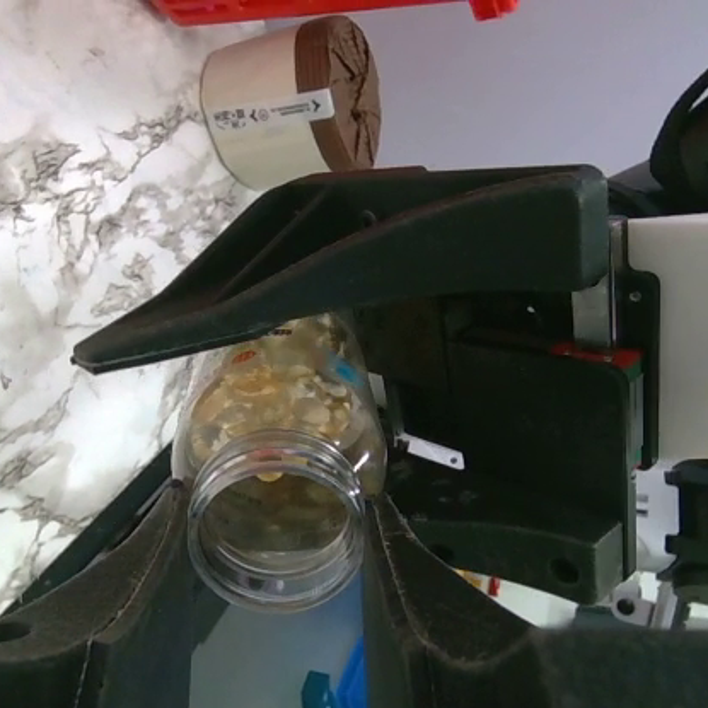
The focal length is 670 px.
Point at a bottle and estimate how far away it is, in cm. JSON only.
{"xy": [280, 439], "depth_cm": 13.6}
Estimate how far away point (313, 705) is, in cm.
69.5
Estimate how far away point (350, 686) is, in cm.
75.9
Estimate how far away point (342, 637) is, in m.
0.799
